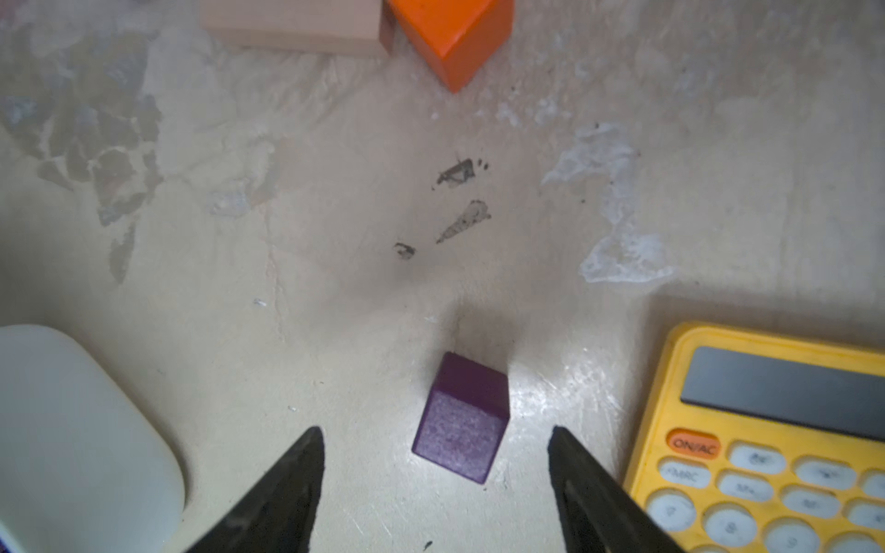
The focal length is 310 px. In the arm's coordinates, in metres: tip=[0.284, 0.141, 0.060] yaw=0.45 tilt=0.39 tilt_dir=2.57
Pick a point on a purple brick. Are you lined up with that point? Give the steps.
Purple brick: pixel (462, 418)
Spot straight below the gripper: (449, 416)
Error right in the image ≈ 0.004 m
Error up in the image ≈ -0.001 m
Image right, in the arm's axes = (cos(yaw), sin(yaw)) = (cos(0.45), sin(0.45)) = (0.900, 0.435)
Image up, in the arm's axes = (-sin(yaw), cos(yaw)) = (-0.435, 0.900)
Move = error right × image right + error up × image up = 0.004 × (0.900, 0.435) + (-0.001) × (-0.435, 0.900) = (0.004, 0.001) m
Target = tip + move = (0.284, 0.141) + (0.004, 0.001) = (0.288, 0.142) m
Length of the move = √(0.004² + 0.001²) = 0.004 m
Lined up (within 0.02 m)? 0.004 < 0.02, so yes
